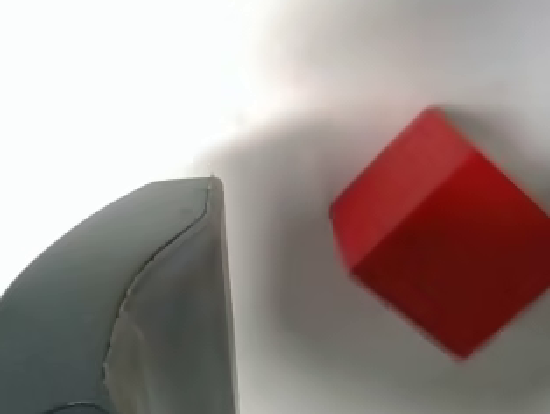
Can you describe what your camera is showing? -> A red cube sits on a plain white surface, with a grey gripper finger at the lower left.
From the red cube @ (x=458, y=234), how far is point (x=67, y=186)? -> Roughly 10.5cm
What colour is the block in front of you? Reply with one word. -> Red
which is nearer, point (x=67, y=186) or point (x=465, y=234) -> Point (x=465, y=234)
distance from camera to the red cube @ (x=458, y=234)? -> Roughly 15.9cm
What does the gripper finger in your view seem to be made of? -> Probably grey plastic
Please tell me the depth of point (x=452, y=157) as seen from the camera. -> Roughly 15.8cm
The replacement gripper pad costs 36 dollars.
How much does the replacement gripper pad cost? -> The replacement gripper pad costs 36 dollars.
